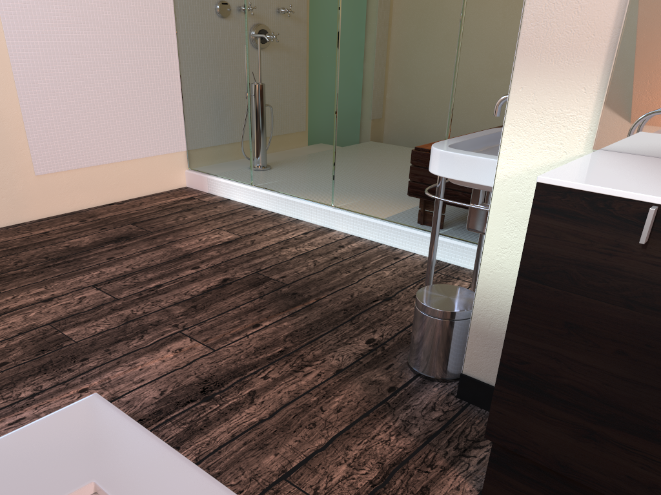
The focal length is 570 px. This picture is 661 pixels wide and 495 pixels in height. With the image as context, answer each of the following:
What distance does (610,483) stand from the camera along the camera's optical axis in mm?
1210

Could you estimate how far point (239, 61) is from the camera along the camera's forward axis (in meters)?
3.46

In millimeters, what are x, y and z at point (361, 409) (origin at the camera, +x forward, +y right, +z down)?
(1805, 99, 440)

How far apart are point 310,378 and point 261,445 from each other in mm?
363

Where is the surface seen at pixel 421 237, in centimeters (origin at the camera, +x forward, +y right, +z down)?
(298, 48, -17)

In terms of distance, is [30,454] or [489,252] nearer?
[30,454]

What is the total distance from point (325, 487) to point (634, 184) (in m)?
1.04

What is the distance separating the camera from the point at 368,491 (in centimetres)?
150

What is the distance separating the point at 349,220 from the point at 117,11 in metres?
1.88

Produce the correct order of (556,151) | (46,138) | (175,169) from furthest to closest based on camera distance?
1. (175,169)
2. (46,138)
3. (556,151)

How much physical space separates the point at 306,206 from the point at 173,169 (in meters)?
1.18

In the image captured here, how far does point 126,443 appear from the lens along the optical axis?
2.17ft

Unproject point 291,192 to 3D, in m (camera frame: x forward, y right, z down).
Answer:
(3.53, -0.24, -0.48)

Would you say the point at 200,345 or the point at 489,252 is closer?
the point at 489,252

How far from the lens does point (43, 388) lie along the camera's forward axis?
6.11ft

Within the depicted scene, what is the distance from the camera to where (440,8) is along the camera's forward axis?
8.42 ft

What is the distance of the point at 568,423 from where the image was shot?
4.00ft

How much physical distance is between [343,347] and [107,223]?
1.92 m

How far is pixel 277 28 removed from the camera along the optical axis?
126 inches

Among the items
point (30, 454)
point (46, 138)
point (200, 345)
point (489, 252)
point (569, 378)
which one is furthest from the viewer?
point (46, 138)

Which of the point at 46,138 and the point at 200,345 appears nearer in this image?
the point at 200,345

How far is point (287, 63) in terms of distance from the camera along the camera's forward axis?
3225mm

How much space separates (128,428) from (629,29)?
1244mm
